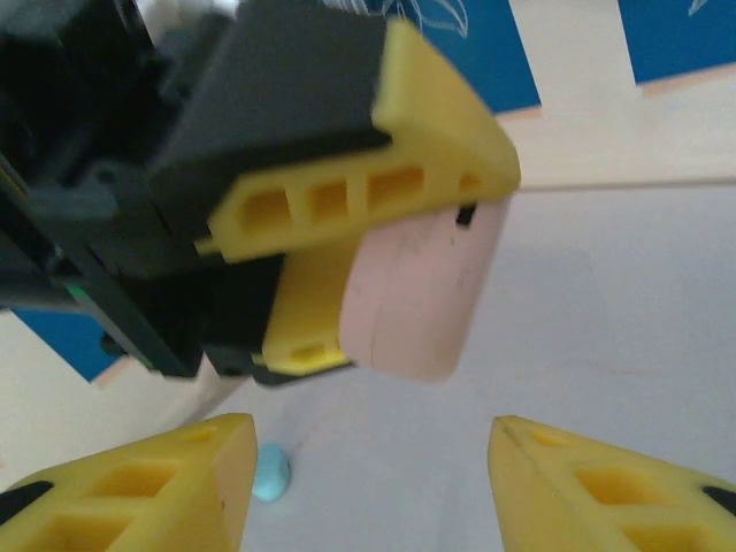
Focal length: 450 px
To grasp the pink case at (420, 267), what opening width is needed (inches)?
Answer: That'd be about 1.1 inches.
